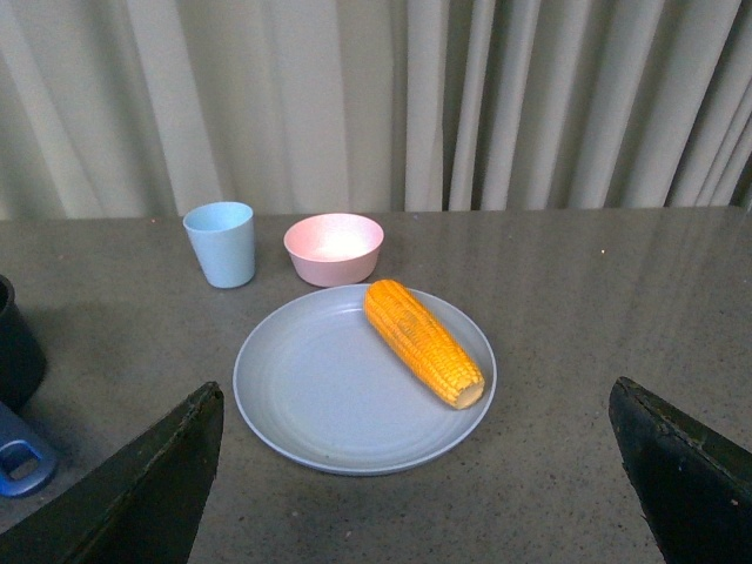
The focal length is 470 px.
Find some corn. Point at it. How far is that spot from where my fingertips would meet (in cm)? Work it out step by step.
Where the fingertips would meet: pixel (412, 392), depth ≈ 10.0 cm
Corn: pixel (411, 329), depth ≈ 41.8 cm
Forward = object depth - fingertip depth = 41.8 - 10.0 = 31.8 cm
Right of the fingertips ≈ 2.4 cm
Down from the fingertips ≈ 1.5 cm
Distance = √(forward² + right² + down²) = √(31.8² + 2.4² + 1.5²) = 31.9 cm
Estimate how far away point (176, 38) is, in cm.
58.6
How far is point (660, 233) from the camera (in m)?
0.689
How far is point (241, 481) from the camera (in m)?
0.343
